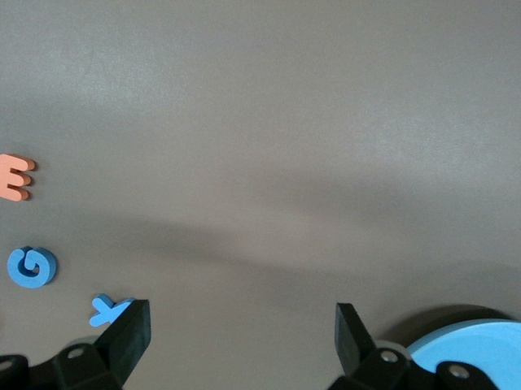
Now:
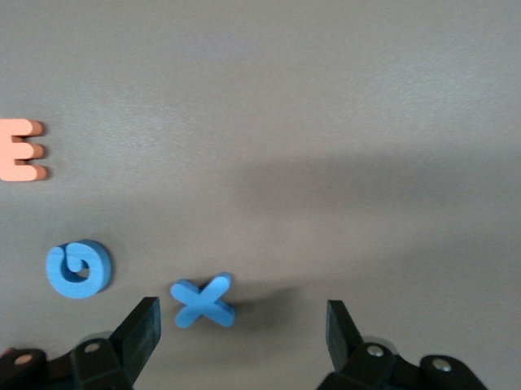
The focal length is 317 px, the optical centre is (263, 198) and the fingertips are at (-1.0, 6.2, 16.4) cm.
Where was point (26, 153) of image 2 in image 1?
[17, 182]
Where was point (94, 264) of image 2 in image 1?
[44, 268]
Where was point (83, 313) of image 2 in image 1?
[28, 298]
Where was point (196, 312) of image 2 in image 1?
[105, 319]
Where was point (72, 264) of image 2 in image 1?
[28, 264]
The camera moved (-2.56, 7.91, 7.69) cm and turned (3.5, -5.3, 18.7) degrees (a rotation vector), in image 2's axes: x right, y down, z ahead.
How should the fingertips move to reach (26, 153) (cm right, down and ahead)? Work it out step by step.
Match in image 1: (17, 182)
Lens distortion: small
Corrected for the turn = (17, 182) rotated by (-3.5, 5.3, -18.7) degrees = (70, 272)
Disparity in y = 272 − 153 = 119 px
Pixels from centre = 272 − 198 = 74 px
Depth = (focal length × move down − pixels from centre × move ahead) ÷ disparity = (317 × 7.91 − 74 × 7.69) ÷ 119 = (2507.47 − 569.06) ÷ 119 = 1938.41 ÷ 119 = 16.3 cm
Right of the camera = (x − centre x) × depth ÷ focal length = (26 − 263) × 16.3 ÷ 317 = -12.2 cm
Down from the camera = (y − centre y) × depth ÷ focal length = (153 − 198) × 16.3 ÷ 317 = -2.3 cm
Offset = (right, down, depth) − fingertips = (-12.2, -2.3, 16.3) − (-1.0, 6.2, 16.4) = (-11.2, -8.5, -0.1) cm
Between the fingers? no
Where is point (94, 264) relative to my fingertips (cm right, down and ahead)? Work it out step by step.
Match in image 1: (44, 268)
Lens distortion: small
Corrected for the turn = (44, 268) rotated by (-3.5, 5.3, -18.7) degrees = (115, 344)
Disparity in y = 344 − 264 = 80 px
Pixels from centre = 344 − 198 = 146 px
Depth = (focal length × move down − pixels from centre × move ahead) ÷ disparity = (317 × 7.91 − 146 × 7.69) ÷ 80 = (2507.47 − 1122.74) ÷ 80 = 1384.73 ÷ 80 = 17.3 cm
Right of the camera = (x − centre x) × depth ÷ focal length = (94 − 263) × 17.3 ÷ 317 = -9.2 cm
Down from the camera = (y − centre y) × depth ÷ focal length = (264 − 198) × 17.3 ÷ 317 = 3.6 cm
Offset = (right, down, depth) − fingertips = (-9.2, 3.6, 17.3) − (-1.0, 6.2, 16.4) = (-8.2, -2.6, 0.9) cm
Between the fingers? no
